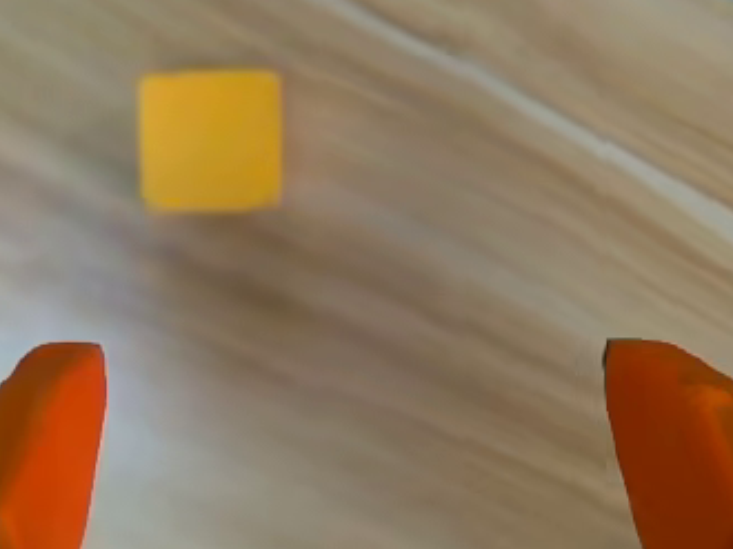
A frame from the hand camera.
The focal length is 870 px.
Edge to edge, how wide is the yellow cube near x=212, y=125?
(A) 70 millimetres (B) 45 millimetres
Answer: (B) 45 millimetres
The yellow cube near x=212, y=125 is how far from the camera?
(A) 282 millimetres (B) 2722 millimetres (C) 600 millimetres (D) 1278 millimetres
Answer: (A) 282 millimetres
